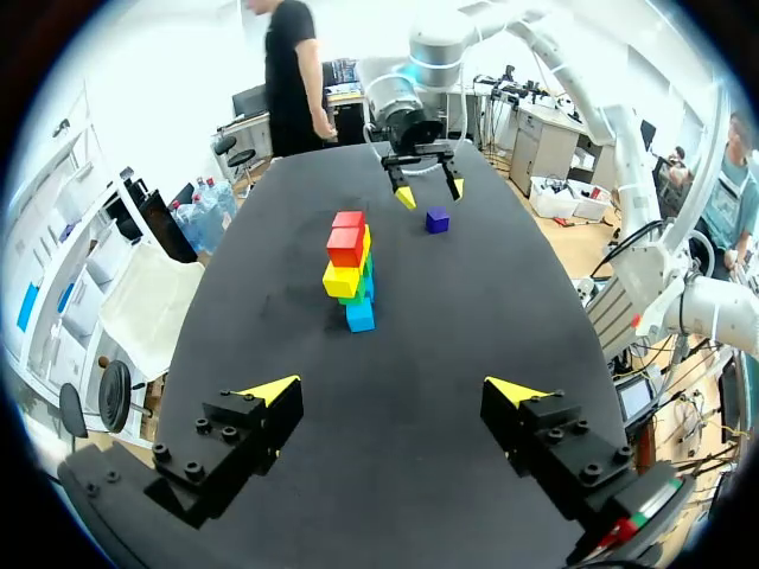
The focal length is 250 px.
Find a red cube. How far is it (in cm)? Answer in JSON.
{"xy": [346, 240], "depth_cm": 24.9}
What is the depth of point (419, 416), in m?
0.246
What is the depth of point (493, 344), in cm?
29.2
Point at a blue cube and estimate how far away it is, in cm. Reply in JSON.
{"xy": [359, 314], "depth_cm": 29.6}
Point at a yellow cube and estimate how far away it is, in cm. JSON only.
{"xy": [340, 279], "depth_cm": 25.6}
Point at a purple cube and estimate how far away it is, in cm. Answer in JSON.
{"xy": [439, 218], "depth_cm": 40.2}
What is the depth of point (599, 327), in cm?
52.1
